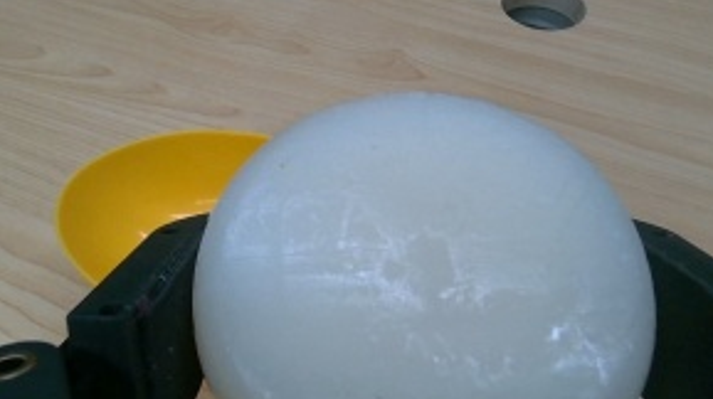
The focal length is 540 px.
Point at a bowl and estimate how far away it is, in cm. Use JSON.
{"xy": [146, 195], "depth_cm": 19.8}
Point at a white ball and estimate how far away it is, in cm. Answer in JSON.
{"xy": [425, 309], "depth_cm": 6.7}
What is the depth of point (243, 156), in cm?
19.7
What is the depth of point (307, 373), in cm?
6.6
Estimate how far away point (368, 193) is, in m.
0.07
